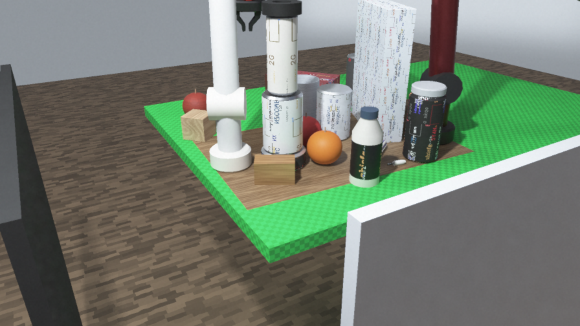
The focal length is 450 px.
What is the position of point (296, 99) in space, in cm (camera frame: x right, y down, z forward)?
(1.1, -11.1, 78.0)

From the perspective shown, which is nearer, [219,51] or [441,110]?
[219,51]

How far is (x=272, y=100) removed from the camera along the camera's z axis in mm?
776

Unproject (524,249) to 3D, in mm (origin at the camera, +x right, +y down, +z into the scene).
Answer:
(302, 112, 579)

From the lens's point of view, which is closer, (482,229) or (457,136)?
(482,229)

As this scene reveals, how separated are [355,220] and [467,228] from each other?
0.528ft

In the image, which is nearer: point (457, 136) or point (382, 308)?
point (382, 308)

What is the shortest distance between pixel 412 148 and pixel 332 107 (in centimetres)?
18.5

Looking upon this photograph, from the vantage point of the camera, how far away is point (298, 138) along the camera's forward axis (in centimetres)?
81.6

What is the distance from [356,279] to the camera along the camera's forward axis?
425 millimetres

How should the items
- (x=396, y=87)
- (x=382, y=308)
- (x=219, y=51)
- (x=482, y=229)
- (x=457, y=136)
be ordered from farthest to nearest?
(x=457, y=136) → (x=396, y=87) → (x=219, y=51) → (x=482, y=229) → (x=382, y=308)

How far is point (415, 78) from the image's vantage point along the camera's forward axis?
4.674 feet

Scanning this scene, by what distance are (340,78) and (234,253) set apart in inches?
41.09

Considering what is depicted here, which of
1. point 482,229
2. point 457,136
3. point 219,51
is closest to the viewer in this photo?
point 482,229

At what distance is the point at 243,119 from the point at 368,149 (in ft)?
0.756

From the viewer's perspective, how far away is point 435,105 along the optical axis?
81.3cm

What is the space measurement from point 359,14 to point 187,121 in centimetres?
45.4

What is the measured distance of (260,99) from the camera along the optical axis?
1236mm

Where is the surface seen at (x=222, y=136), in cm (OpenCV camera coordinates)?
(-12.4, -4.9, 82.0)

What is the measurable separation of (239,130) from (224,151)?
0.046 metres

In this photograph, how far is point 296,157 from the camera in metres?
0.824

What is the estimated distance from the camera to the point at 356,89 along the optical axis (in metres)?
1.072

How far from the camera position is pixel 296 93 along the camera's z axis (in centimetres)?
79.5
